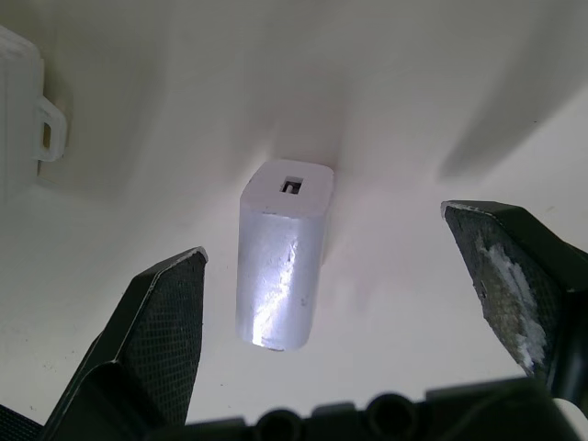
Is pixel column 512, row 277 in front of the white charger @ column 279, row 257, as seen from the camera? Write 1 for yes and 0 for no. 1
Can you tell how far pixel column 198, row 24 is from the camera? 106 millimetres
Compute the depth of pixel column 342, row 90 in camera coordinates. 108 millimetres
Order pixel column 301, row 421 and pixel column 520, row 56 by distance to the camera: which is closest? pixel column 301, row 421
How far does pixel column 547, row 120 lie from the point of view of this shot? 102 millimetres
